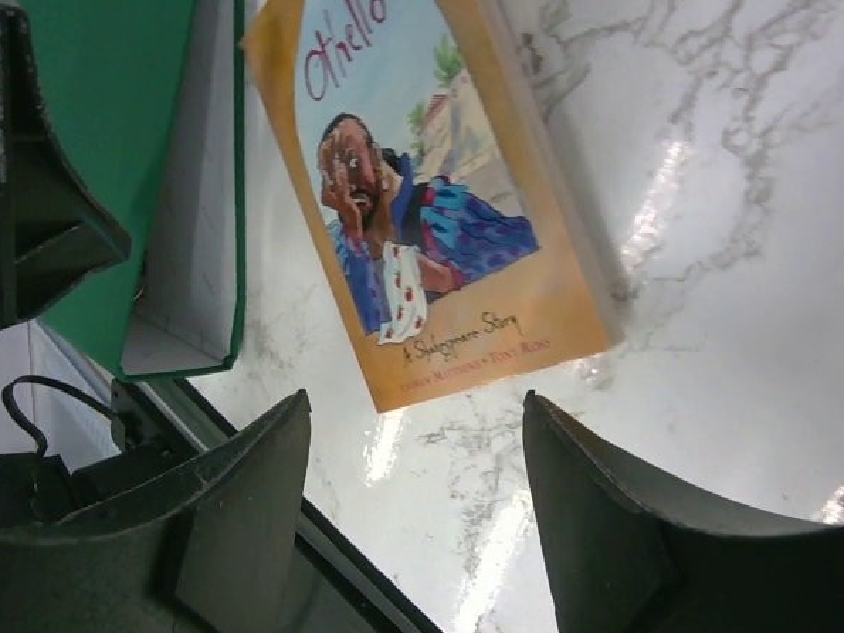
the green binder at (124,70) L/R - left
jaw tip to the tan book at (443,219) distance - 8.9 cm
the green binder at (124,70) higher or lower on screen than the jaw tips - higher
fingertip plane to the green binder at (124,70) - 21.1 cm
